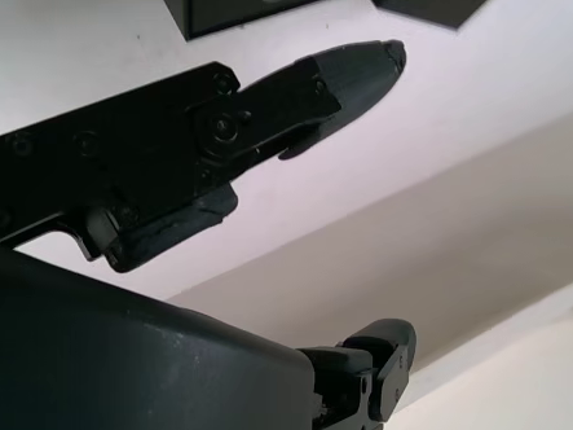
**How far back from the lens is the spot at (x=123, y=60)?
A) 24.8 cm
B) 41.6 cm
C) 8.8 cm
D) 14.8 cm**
A

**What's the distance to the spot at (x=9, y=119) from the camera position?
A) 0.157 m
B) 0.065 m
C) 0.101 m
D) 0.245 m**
D

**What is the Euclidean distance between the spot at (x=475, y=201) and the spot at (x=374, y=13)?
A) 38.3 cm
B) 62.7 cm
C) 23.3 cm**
B

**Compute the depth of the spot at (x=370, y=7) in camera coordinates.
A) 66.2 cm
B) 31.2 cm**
B

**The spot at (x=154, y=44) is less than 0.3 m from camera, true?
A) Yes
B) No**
A

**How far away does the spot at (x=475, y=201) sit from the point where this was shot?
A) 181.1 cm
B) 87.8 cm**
B

